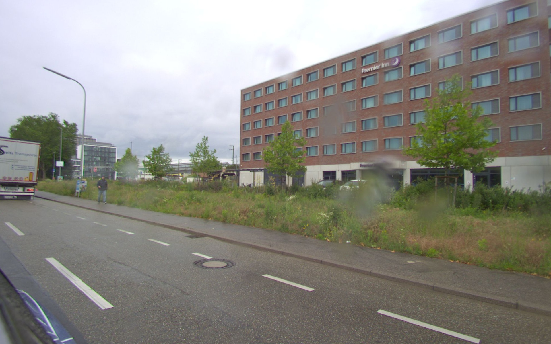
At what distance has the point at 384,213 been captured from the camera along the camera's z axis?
31.9 ft

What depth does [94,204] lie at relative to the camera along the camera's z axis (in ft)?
54.3

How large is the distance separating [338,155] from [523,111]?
2108 centimetres

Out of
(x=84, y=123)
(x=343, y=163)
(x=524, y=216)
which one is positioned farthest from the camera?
(x=343, y=163)

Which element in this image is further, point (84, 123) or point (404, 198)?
point (84, 123)

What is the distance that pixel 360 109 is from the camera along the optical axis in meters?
40.8

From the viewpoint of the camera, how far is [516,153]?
28754 mm

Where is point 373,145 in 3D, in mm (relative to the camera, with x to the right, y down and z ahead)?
(13988, -3378, 39090)

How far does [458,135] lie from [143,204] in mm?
15127

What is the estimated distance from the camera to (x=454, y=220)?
24.2 ft

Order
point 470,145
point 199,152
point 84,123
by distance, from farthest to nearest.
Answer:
point 199,152, point 84,123, point 470,145

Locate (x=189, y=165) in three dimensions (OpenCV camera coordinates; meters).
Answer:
(-7.85, -0.50, 27.42)

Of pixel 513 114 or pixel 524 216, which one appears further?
pixel 513 114

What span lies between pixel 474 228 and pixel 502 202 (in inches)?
292

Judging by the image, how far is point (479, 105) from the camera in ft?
38.3

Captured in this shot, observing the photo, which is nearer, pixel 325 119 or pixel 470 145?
pixel 470 145

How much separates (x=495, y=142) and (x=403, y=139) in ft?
84.2

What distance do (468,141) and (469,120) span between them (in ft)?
2.92

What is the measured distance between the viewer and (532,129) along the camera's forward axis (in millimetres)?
28125

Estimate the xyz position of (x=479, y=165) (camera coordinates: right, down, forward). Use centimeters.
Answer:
(917, -25, 1261)

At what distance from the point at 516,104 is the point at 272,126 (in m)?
34.1

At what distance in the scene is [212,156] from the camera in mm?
27931

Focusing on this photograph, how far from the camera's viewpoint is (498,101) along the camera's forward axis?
98.0 ft
